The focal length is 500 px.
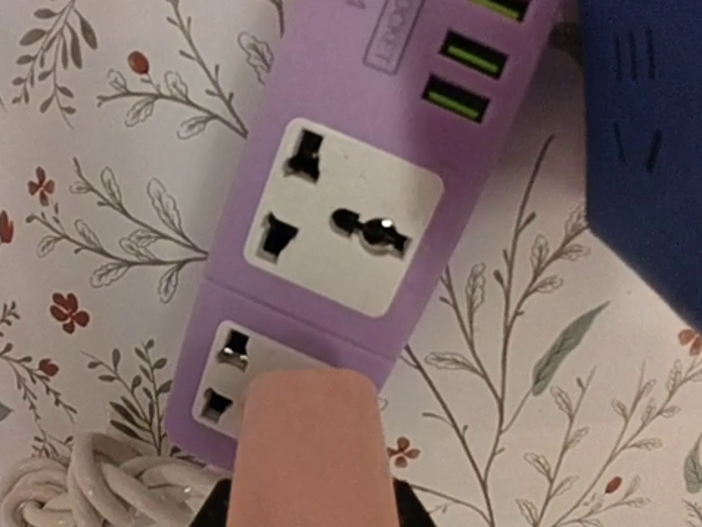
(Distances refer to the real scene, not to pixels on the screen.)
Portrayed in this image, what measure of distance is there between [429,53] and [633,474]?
156 mm

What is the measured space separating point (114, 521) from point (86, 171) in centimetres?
11.5

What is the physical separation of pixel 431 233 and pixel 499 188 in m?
0.036

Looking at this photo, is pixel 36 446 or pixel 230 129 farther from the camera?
pixel 36 446

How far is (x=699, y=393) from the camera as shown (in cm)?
13.7

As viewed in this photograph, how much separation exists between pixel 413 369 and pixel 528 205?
58 mm

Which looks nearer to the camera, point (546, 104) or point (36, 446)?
point (546, 104)

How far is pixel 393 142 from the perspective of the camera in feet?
0.315

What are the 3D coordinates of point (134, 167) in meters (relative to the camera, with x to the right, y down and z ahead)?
(-0.063, -0.028, 0.137)

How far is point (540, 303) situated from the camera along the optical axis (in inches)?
5.30

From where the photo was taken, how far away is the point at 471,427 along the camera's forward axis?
0.151 metres

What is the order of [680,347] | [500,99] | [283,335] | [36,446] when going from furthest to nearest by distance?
1. [36,446]
2. [680,347]
3. [283,335]
4. [500,99]

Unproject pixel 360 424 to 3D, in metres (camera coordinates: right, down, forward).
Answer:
(0.002, 0.027, 0.083)

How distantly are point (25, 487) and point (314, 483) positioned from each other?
0.158 metres

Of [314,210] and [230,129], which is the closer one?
[314,210]

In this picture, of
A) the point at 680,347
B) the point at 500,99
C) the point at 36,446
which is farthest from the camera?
the point at 36,446

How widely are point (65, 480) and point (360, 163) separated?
0.159m

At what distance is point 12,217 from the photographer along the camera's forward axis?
5.86 inches

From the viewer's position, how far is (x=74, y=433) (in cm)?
17.9

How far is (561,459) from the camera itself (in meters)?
0.152

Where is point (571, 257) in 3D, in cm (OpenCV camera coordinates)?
(6.0, -0.1, 12.9)

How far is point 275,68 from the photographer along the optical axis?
0.094 metres

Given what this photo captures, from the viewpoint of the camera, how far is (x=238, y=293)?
112 millimetres
